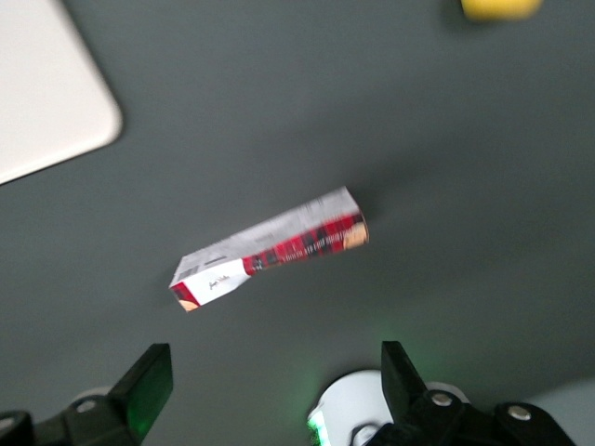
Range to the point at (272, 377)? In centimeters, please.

59.2

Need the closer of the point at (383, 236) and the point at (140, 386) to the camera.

point at (140, 386)

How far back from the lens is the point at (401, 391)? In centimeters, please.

11.7

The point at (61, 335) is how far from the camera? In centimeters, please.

51.7

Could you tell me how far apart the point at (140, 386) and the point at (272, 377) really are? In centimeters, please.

50.9

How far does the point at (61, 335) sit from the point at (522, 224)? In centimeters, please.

67.7

